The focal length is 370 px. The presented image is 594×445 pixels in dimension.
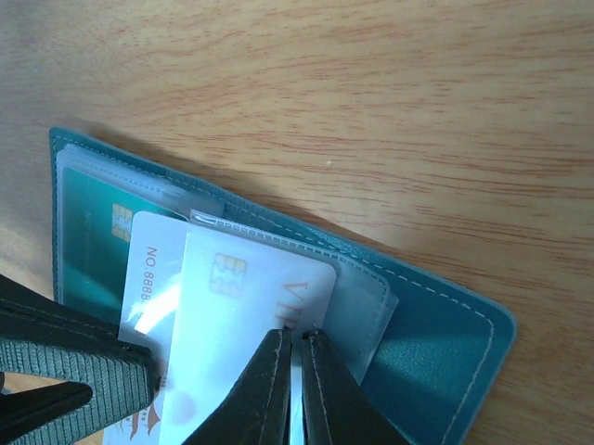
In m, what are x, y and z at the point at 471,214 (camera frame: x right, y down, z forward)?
(0.036, -0.001, 0.073)

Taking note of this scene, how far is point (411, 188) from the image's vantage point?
3.08 inches

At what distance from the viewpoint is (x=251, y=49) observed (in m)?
0.091

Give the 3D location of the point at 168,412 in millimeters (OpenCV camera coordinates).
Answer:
(-39, 59, 111)

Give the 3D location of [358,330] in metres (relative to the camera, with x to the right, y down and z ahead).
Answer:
(0.016, 0.027, 0.088)

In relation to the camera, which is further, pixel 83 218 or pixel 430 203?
pixel 83 218

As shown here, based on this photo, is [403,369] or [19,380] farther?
[19,380]

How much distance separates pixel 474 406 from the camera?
0.079 m

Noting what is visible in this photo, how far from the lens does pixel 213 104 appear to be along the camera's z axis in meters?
0.101

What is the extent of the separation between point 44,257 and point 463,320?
0.186 m

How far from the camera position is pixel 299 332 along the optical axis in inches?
3.66

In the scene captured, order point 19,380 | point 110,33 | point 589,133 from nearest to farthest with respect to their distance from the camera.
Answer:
1. point 589,133
2. point 110,33
3. point 19,380

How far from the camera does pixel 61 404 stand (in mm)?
103

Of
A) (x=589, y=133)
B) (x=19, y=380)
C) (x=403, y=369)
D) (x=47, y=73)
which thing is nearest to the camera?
(x=589, y=133)

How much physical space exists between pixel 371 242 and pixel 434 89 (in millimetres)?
35

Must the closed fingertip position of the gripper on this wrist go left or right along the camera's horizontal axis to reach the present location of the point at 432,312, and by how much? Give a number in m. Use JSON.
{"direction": "right", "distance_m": 0.030}

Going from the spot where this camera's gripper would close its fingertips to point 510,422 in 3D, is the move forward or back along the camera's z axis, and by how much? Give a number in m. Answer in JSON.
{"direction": "back", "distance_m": 0.018}

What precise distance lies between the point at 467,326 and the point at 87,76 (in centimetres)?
14.2

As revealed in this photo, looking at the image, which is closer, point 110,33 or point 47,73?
point 110,33

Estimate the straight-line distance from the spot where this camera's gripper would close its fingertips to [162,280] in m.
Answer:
0.041

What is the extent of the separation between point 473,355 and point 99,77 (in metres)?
0.140

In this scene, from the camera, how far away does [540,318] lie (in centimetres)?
7.1

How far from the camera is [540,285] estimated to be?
0.228ft

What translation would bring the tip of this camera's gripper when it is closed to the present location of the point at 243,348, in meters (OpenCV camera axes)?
(-0.014, 0.001, 0.003)

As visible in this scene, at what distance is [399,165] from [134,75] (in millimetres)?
90

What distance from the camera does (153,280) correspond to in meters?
0.102

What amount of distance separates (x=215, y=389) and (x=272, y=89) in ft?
0.275
